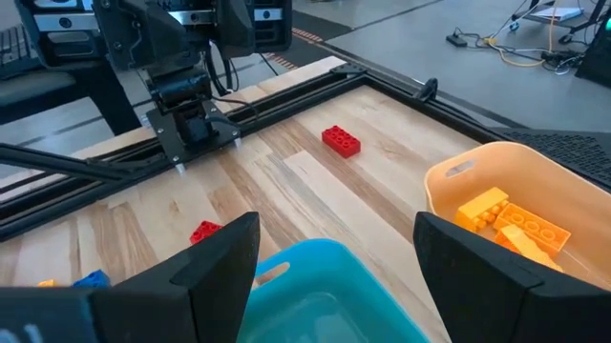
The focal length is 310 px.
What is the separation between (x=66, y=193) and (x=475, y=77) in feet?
8.445

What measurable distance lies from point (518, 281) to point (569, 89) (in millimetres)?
2724

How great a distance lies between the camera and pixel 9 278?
387mm

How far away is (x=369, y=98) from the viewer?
0.626m

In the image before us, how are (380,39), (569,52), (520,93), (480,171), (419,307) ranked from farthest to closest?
(380,39), (569,52), (520,93), (480,171), (419,307)

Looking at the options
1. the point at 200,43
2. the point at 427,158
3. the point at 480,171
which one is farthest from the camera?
the point at 427,158

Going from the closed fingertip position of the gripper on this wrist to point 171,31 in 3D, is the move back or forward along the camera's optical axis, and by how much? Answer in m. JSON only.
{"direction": "forward", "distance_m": 0.071}

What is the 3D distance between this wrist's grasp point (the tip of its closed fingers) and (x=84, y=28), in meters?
0.220

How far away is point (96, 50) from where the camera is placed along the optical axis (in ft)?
0.725

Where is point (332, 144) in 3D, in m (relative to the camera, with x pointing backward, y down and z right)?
(-0.508, -0.046, 0.038)

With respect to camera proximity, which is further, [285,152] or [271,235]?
[285,152]

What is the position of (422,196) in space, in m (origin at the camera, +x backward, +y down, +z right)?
(-0.423, 0.033, 0.155)

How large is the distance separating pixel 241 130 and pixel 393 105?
29.4cm

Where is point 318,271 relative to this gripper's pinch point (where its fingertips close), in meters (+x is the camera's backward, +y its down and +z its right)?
(-0.200, 0.080, -0.002)

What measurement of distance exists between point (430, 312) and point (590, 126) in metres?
2.162

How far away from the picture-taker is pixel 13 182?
1.665ft

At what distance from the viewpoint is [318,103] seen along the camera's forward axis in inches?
24.68

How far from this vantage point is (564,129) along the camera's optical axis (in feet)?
5.906

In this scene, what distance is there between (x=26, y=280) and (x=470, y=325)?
0.508 m

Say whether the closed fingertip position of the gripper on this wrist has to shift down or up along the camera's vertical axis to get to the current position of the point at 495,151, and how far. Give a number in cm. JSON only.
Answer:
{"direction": "up", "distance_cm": 4.5}

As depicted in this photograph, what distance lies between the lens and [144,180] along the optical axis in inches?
19.82

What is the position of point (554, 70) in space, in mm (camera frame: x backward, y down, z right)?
(-2274, -757, 1817)

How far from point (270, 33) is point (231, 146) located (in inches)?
11.66

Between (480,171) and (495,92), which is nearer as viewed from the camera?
(480,171)

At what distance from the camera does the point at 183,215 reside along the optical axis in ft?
1.440

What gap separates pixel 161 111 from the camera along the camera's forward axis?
475mm

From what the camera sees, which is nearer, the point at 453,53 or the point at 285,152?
the point at 285,152
